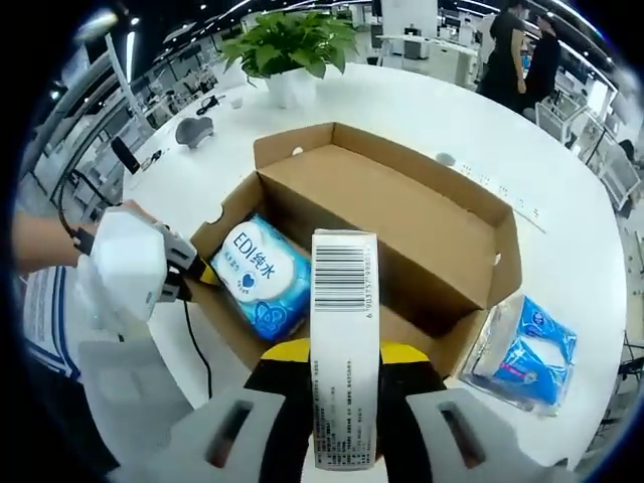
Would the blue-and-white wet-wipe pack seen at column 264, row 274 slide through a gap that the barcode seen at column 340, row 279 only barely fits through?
No
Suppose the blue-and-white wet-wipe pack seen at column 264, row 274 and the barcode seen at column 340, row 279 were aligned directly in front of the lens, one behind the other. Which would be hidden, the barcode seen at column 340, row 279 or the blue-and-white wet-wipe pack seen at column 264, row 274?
The blue-and-white wet-wipe pack
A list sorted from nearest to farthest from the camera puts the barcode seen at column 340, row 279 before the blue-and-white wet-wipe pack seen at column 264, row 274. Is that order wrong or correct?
Correct
